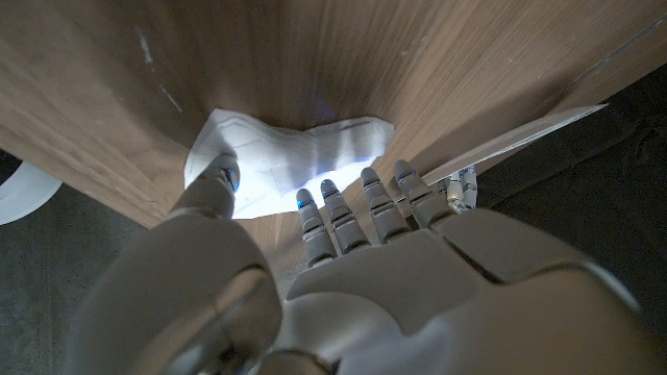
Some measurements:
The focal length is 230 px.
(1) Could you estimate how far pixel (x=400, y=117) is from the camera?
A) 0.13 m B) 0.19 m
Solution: B
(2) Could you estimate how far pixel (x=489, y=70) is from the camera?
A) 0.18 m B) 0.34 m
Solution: A
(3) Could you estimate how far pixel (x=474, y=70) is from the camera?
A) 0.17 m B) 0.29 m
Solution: A
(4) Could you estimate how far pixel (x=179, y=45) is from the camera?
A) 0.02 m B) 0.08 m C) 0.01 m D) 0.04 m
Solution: B
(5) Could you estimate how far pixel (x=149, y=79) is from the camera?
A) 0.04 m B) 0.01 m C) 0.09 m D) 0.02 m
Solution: C
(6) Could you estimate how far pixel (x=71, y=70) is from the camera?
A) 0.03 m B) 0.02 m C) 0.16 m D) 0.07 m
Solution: D
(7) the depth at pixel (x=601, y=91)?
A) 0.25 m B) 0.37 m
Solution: B
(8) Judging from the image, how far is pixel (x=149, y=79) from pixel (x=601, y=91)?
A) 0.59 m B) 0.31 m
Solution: A
